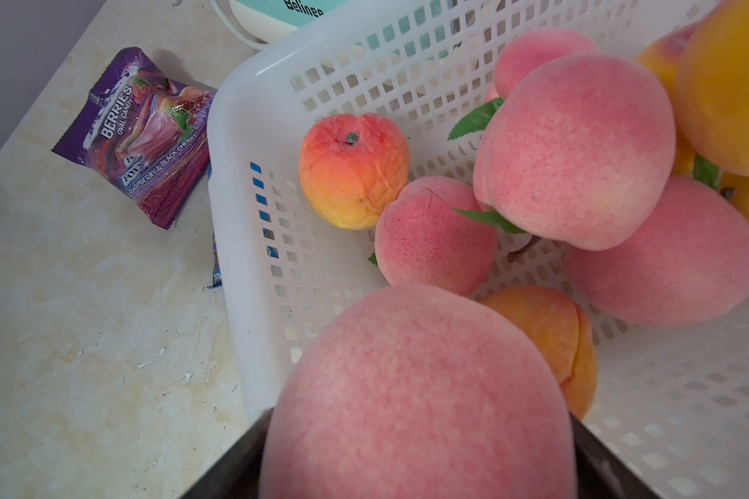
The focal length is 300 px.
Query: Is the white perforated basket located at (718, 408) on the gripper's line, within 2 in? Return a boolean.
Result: false
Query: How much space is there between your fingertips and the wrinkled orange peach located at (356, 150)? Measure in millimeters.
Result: My estimate: 137 mm.
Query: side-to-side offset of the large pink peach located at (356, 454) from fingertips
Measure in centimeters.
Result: 1.1 cm to the left, more or less.
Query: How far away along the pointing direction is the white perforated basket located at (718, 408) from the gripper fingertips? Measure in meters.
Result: About 0.030 m.
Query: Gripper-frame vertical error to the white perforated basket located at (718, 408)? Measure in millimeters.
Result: It's 31 mm down.
